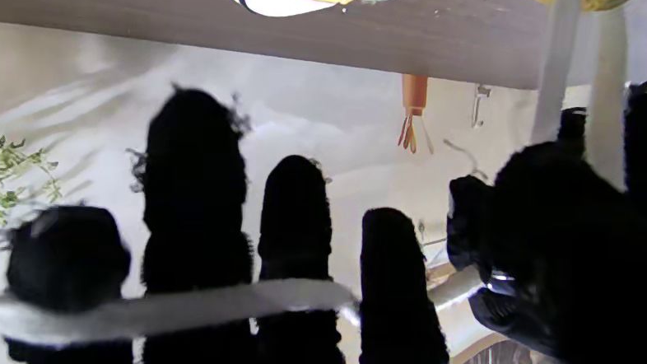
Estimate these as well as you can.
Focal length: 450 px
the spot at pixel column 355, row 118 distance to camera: 677 millimeters
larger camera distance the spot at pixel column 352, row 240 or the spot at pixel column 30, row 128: the spot at pixel column 352, row 240
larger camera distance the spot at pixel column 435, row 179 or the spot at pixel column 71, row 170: the spot at pixel column 435, row 179
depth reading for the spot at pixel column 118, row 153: 480 millimeters
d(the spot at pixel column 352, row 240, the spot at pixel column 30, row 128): 474 millimeters
